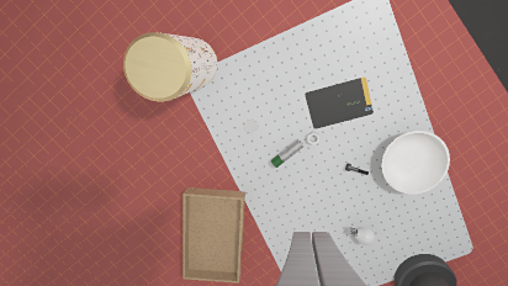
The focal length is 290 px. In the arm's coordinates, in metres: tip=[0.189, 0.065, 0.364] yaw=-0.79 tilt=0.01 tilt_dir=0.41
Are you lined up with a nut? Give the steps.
Nut: at (313, 133)
Going straight down, the gripper lands at: (291, 103)
Error right in the image ~ 0.031 m
Error up in the image ~ -0.042 m
Image right, in the arm's axes = (cos(yaw), sin(yaw)) = (cos(-0.79), sin(-0.79)) = (0.704, -0.710)
Image up, in the arm's axes = (-sin(yaw), cos(yaw)) = (0.710, 0.704)
Move = error right * image right + error up * image up = 0.031 * (0.704, -0.710) + (-0.042) * (0.710, 0.704) = (-0.008, -0.052) m
Target = tip + move = (0.189, 0.065) + (-0.008, -0.052) = (0.181, 0.013) m
Length of the move = sqrt((-0.008)**2 + (-0.052)**2) = 0.053 m
Lined up (within 0.02 m)? 0.053 >= 0.02, so no
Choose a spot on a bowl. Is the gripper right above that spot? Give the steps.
Bowl: at (416, 162)
Going straight down, the gripper lands at: (291, 103)
Error right in the image ~ 0.179 m
Error up in the image ~ -0.085 m
Image right, in the arm's axes = (cos(yaw), sin(yaw)) = (cos(-0.79), sin(-0.79)) = (0.704, -0.710)
Image up, in the arm's axes = (-sin(yaw), cos(yaw)) = (0.710, 0.704)
Move = error right * image right + error up * image up = 0.179 * (0.704, -0.710) + (-0.085) * (0.710, 0.704) = (0.066, -0.187) m
Target = tip + move = (0.189, 0.065) + (0.066, -0.187) = (0.255, -0.122) m
Length of the move = sqrt(0.066**2 + (-0.187)**2) = 0.198 m
Lined up (within 0.02 m)? 0.198 >= 0.02, so no
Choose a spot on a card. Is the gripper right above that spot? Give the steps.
Card: at (339, 102)
Going straight down, the gripper lands at: (291, 103)
Error right in the image ~ 0.066 m
Error up in the image ~ 0.000 m
Image right, in the arm's axes = (cos(yaw), sin(yaw)) = (cos(-0.79), sin(-0.79)) = (0.704, -0.710)
Image up, in the arm's axes = (-sin(yaw), cos(yaw)) = (0.710, 0.704)
Move = error right * image right + error up * image up = 0.066 * (0.704, -0.710) + 0.000 * (0.710, 0.704) = (0.046, -0.047) m
Target = tip + move = (0.189, 0.065) + (0.046, -0.047) = (0.235, 0.018) m
Length of the move = sqrt(0.046**2 + (-0.047)**2) = 0.066 m
Lined up (within 0.02 m)? 0.066 >= 0.02, so no
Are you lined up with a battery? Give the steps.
Battery: at (287, 153)
Going straight down, the gripper lands at: (291, 103)
Error right in the image ~ -0.005 m
Error up in the image ~ -0.069 m
Image right, in the arm's axes = (cos(yaw), sin(yaw)) = (cos(-0.79), sin(-0.79)) = (0.704, -0.710)
Image up, in the arm's axes = (-sin(yaw), cos(yaw)) = (0.710, 0.704)
Move = error right * image right + error up * image up = -0.005 * (0.704, -0.710) + (-0.069) * (0.710, 0.704) = (-0.053, -0.045) m
Target = tip + move = (0.189, 0.065) + (-0.053, -0.045) = (0.136, 0.020) m
Length of the move = sqrt((-0.053)**2 + (-0.045)**2) = 0.070 m
Lined up (within 0.02 m)? 0.070 >= 0.02, so no
